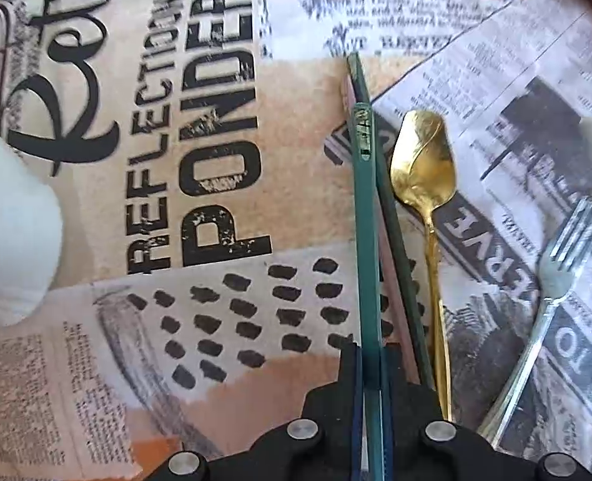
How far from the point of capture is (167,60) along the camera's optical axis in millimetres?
201

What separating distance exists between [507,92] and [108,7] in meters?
0.282

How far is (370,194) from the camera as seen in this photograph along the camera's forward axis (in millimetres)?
123

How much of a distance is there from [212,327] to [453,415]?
112mm

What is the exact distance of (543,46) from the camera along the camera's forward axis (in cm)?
20.8

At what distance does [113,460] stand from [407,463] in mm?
144

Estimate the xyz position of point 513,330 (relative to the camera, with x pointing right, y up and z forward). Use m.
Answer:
(0.100, -0.042, 0.154)

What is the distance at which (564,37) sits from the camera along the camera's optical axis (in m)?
0.213

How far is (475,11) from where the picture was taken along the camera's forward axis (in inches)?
8.48

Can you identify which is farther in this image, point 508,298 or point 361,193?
point 508,298

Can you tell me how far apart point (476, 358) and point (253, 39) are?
8.24 inches

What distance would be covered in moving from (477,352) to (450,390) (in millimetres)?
22

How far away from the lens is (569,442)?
5.35 inches

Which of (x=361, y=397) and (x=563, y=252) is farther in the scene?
(x=563, y=252)

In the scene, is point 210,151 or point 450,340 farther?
point 210,151

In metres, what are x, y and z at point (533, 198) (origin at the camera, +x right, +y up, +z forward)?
(0.122, 0.024, 0.171)

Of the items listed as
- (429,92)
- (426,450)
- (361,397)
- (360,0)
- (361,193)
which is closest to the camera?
(426,450)

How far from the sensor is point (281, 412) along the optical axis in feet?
0.486

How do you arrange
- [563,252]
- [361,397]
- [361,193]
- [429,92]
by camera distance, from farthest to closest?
[429,92] → [563,252] → [361,193] → [361,397]

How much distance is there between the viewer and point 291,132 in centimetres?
18.4

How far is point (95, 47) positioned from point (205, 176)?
14.0 cm

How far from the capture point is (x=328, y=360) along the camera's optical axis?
0.505 ft

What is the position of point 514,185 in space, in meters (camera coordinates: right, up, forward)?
(0.111, 0.030, 0.173)
